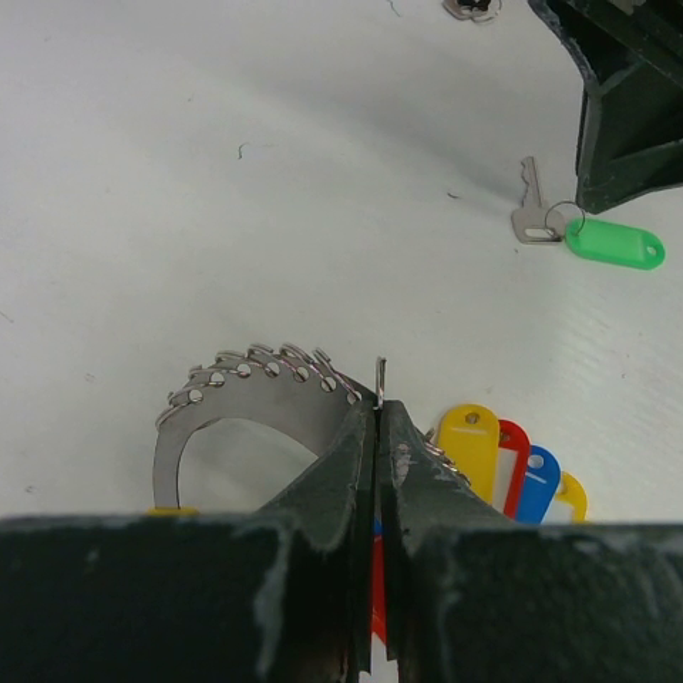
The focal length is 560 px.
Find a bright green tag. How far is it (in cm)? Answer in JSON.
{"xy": [598, 241], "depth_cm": 25.5}
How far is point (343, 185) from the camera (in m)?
0.258
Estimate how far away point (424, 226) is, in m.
0.252
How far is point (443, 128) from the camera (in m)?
0.279
